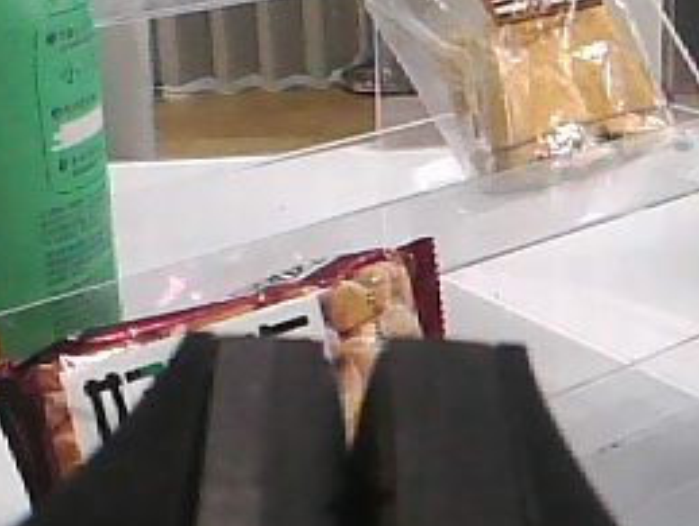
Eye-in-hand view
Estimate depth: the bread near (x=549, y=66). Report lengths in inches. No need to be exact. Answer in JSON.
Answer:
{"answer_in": 20}
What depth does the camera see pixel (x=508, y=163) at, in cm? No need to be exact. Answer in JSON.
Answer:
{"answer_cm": 49}
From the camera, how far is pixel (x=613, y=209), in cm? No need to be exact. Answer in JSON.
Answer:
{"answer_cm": 51}
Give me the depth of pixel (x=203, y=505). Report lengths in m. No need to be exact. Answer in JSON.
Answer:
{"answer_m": 0.09}
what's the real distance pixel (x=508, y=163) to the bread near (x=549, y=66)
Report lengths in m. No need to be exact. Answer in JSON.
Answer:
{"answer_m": 0.05}
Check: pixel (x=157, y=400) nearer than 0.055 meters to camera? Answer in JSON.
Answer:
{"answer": false}
